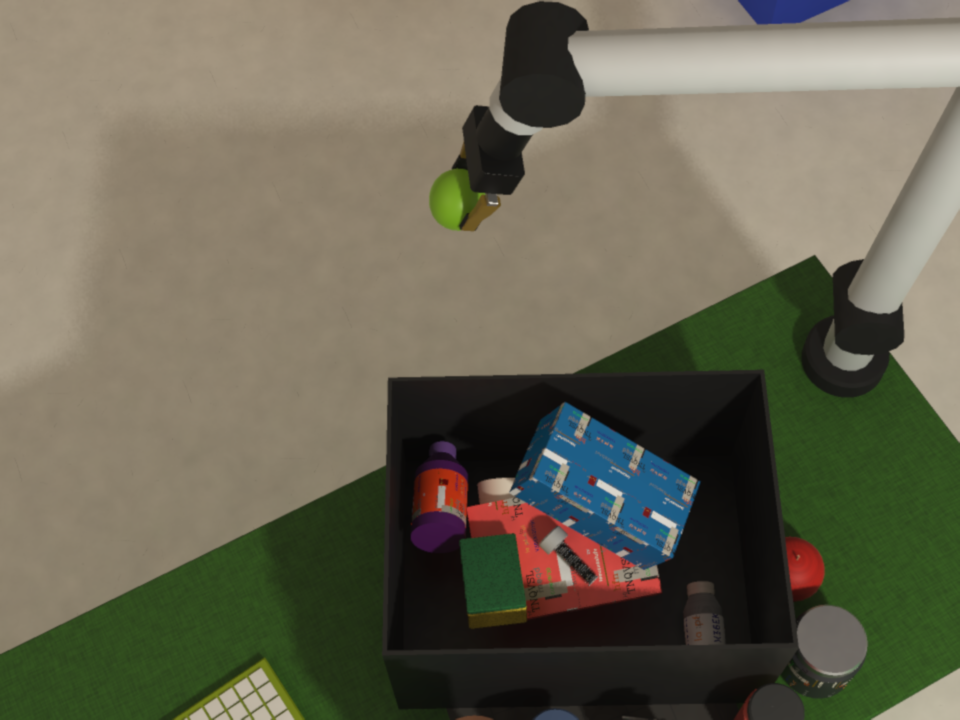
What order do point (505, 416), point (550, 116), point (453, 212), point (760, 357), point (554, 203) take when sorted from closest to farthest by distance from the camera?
point (550, 116), point (453, 212), point (505, 416), point (760, 357), point (554, 203)

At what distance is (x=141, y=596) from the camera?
5.142 ft

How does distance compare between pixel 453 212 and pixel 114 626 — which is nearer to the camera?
pixel 453 212

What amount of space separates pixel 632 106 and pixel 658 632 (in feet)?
4.679

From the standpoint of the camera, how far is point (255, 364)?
2.448m

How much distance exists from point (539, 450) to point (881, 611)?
18.36 inches

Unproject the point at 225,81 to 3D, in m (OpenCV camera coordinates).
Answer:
(-0.516, -0.564, 2.750)

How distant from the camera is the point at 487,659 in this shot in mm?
1324

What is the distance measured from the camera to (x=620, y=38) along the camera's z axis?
1.210 metres

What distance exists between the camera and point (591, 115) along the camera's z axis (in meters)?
2.692

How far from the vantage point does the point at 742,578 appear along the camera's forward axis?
1.560 m

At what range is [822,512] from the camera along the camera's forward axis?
1.599 metres

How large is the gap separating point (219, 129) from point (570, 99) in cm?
160.5

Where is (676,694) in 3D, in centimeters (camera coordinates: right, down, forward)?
(21.1, 35.9, 145.8)

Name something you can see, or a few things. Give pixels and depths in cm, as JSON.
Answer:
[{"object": "sponge", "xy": [493, 581], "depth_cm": 141.0}]

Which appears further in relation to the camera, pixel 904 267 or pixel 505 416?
pixel 505 416

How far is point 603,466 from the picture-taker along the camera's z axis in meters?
1.388

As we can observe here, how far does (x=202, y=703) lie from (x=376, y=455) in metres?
0.900
